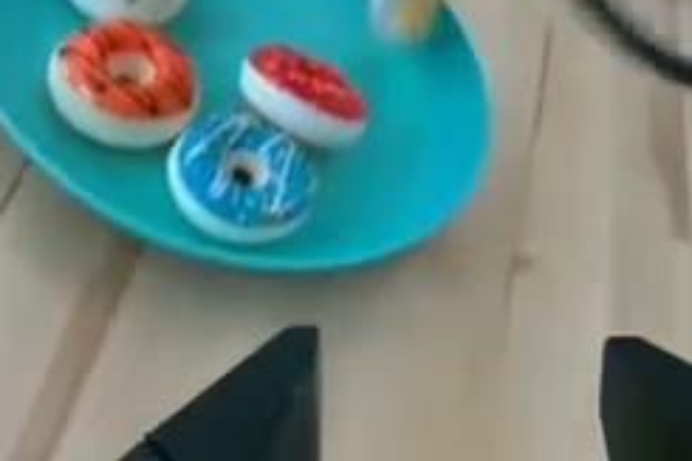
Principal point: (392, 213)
Operator: Can you work out the 3D position of the orange-frosted donut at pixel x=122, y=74 relative to the camera? Please use x right, y down, z forward and give the numbers in cm.
Robot: (-9.1, -4.8, 30.8)
